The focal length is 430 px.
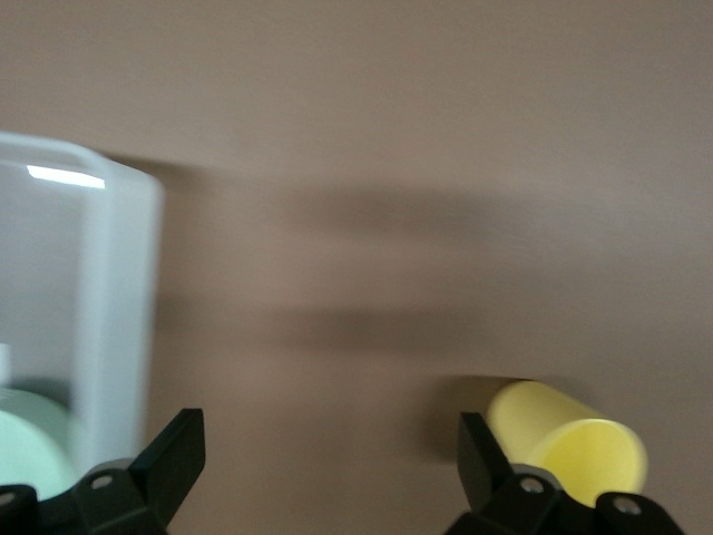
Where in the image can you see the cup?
(567, 440)

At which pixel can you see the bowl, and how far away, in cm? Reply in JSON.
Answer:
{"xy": [33, 440], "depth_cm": 28.1}

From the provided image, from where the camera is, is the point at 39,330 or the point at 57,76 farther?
the point at 39,330

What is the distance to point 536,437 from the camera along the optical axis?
0.28 meters

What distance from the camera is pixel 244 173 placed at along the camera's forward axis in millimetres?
293

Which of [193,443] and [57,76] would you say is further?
[57,76]

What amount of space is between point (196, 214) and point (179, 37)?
113 mm

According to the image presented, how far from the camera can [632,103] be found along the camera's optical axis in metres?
0.32

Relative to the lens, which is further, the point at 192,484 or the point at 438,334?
the point at 438,334

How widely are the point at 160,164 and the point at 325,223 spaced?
0.12 meters

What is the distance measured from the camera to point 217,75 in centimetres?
28.1

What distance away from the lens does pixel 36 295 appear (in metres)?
0.29

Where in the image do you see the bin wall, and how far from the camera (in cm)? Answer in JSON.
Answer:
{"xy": [113, 301], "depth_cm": 21.7}

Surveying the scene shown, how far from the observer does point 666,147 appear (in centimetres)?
32.5

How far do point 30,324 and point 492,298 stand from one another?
1.078ft

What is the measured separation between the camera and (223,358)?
311 millimetres

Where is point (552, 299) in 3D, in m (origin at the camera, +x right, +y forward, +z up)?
(0.149, 0.333, -0.021)

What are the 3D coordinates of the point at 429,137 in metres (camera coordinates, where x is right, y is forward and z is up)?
(0.049, 0.303, 0.095)

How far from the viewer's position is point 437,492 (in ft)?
1.14

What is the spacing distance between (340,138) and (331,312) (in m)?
0.12
